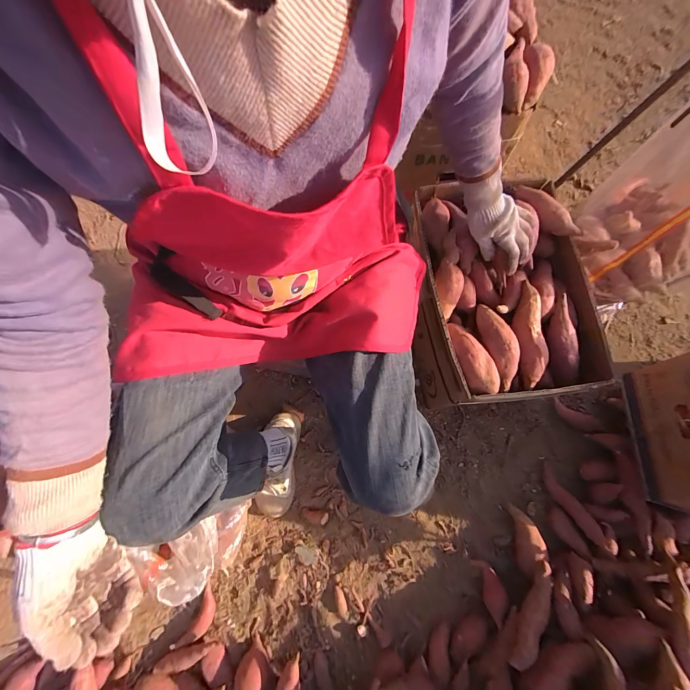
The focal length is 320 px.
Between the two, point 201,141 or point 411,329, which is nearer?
point 201,141

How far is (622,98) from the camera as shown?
100.2cm

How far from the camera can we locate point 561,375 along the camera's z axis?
0.602 metres

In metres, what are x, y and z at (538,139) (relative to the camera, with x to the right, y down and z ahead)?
(0.599, -0.637, 0.986)

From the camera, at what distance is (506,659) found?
60.7cm

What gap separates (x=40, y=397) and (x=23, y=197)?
6.55 inches

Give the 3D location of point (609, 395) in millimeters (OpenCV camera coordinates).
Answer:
(660, 126, 796)

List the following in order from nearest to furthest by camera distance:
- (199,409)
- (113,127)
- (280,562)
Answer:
(113,127) → (199,409) → (280,562)

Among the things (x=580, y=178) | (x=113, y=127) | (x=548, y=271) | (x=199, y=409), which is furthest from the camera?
(x=580, y=178)

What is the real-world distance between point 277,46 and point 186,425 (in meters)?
0.369

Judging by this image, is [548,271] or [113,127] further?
[548,271]

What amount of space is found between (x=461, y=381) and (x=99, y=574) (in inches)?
21.34

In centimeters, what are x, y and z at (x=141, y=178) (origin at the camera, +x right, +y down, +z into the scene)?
(-12.5, -10.3, 19.6)

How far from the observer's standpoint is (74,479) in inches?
11.93

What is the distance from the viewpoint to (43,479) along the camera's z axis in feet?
0.947

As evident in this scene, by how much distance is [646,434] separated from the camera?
2.204 feet

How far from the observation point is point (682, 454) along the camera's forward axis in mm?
596

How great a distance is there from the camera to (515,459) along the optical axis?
2.571ft

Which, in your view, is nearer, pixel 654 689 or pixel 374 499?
pixel 374 499

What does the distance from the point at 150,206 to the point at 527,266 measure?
0.663 metres

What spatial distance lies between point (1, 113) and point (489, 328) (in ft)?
2.019

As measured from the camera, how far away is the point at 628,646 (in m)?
0.560

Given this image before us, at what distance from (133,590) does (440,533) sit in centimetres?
63.1
